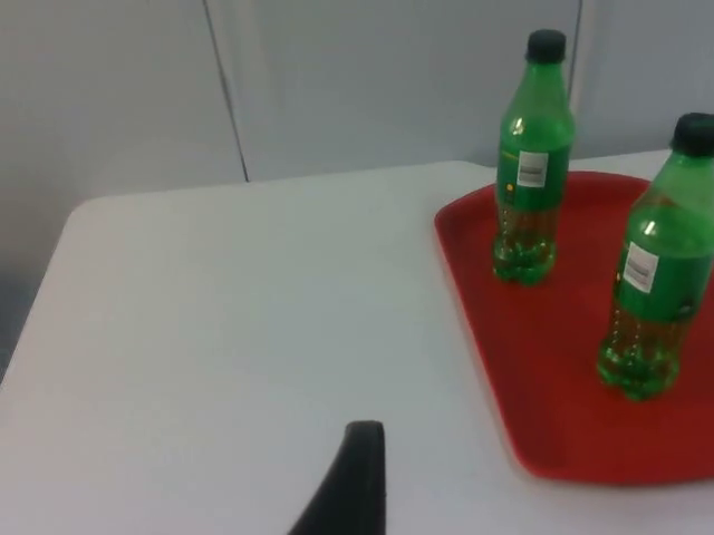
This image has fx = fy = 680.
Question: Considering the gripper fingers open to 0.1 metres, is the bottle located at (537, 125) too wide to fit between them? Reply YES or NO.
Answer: NO.

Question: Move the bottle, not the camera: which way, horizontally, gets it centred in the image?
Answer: Left.

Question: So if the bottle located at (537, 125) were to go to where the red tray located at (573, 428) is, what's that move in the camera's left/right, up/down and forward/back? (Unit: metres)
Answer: Right by 0.022 metres / down by 0.241 metres / back by 0.024 metres.

